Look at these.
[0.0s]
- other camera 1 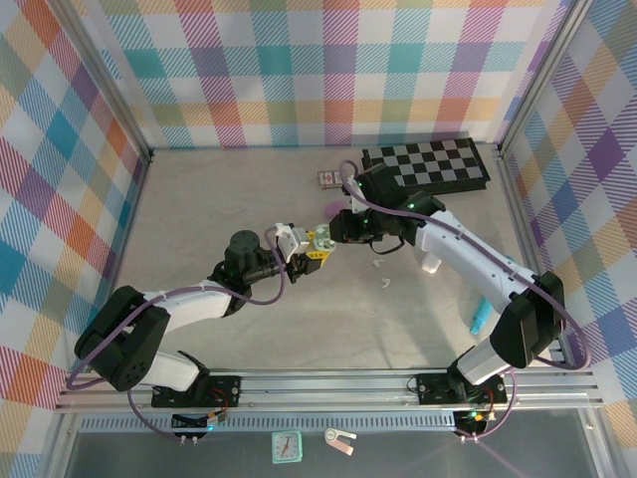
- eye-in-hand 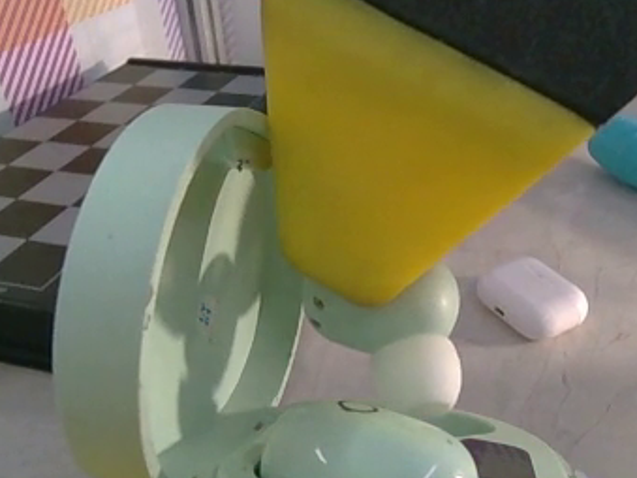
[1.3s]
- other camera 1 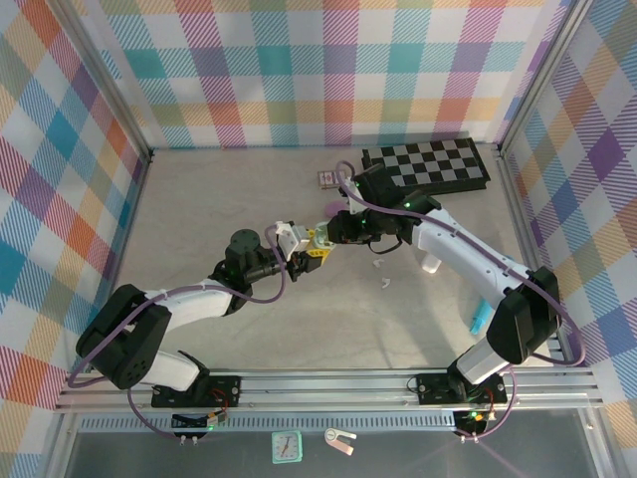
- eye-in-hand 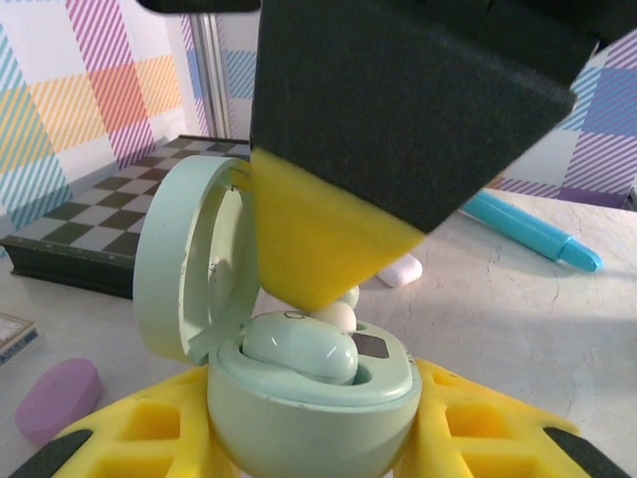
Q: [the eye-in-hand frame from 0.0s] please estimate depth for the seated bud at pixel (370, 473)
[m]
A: 0.063 metres
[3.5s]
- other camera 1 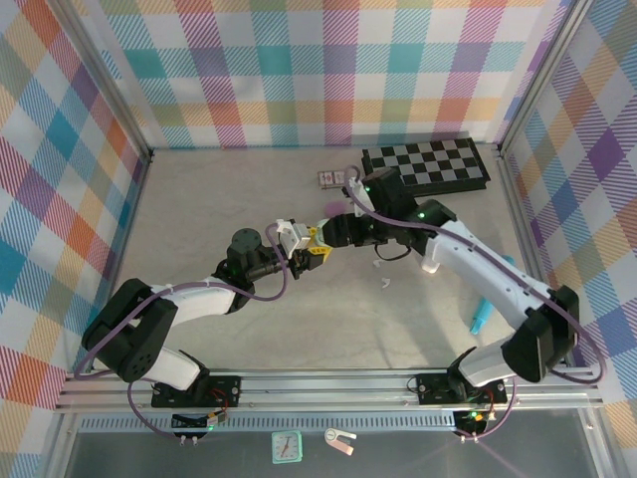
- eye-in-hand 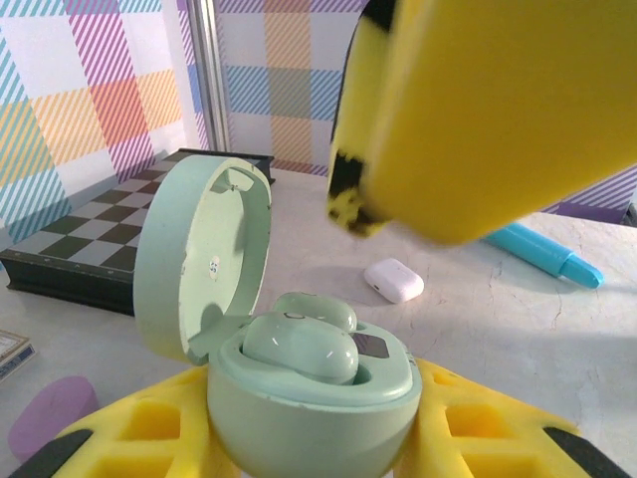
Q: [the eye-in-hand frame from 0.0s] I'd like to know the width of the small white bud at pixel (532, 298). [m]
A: 0.054 metres
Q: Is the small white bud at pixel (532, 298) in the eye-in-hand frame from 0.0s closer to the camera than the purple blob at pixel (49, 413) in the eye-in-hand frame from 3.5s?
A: no
